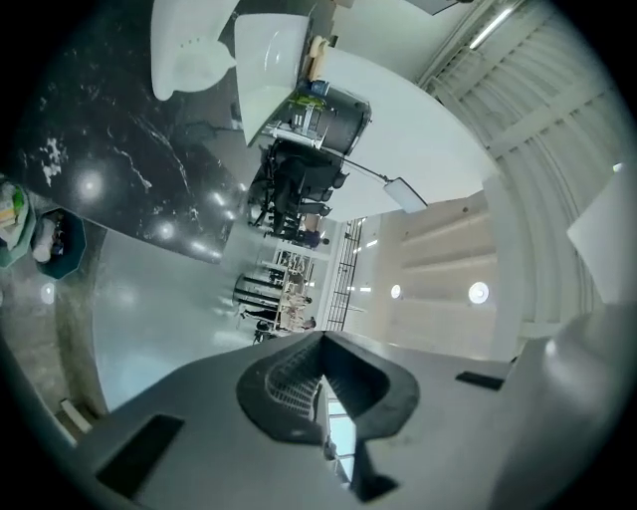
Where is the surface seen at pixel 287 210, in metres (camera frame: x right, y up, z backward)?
(-0.506, 0.713, -2.163)

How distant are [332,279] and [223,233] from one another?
6549mm

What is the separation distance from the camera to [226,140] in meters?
0.227

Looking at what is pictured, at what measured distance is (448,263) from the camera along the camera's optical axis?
15.238 feet

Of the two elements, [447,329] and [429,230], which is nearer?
[447,329]

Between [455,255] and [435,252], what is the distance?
952mm

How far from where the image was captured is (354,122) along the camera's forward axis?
1.131m

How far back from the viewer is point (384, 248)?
7705mm

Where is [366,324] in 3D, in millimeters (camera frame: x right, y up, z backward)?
(2274, -3286, -6970)

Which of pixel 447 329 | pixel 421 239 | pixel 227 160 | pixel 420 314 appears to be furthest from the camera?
pixel 421 239

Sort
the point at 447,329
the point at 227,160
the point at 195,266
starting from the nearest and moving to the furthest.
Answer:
the point at 227,160
the point at 195,266
the point at 447,329

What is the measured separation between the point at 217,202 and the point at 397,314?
7.700 m

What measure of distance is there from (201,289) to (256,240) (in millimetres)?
1727

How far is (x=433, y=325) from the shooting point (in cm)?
451.8

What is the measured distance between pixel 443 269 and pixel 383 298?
3.108 meters

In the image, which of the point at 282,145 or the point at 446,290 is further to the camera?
the point at 446,290

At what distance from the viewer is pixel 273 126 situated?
1.341 feet

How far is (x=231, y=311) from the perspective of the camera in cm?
222.9

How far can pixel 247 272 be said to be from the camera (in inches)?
108.96

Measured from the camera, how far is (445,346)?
3.750m

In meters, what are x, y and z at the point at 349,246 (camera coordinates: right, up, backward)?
(1.568, 0.637, -8.069)

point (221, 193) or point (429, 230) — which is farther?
point (429, 230)

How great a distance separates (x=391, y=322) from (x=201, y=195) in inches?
314.21
